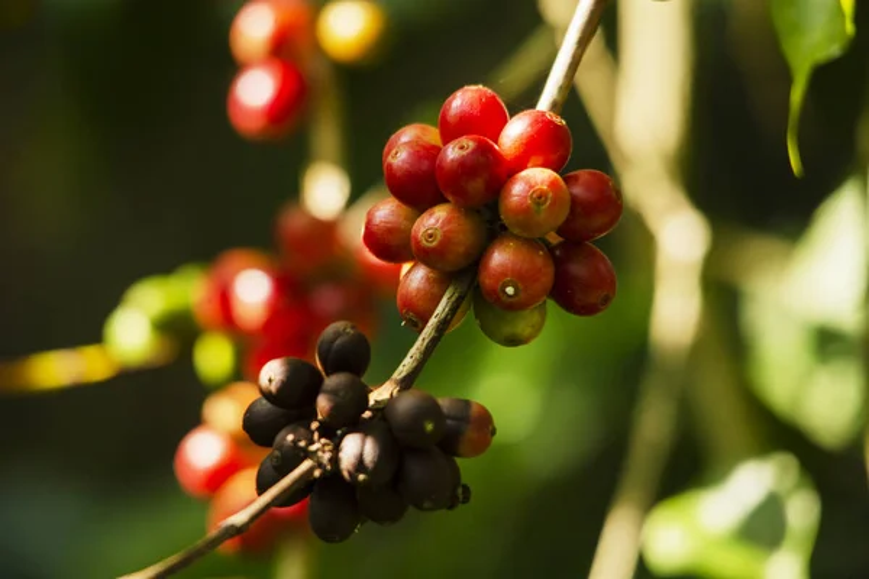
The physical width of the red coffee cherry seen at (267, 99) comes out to 1.4 cm.
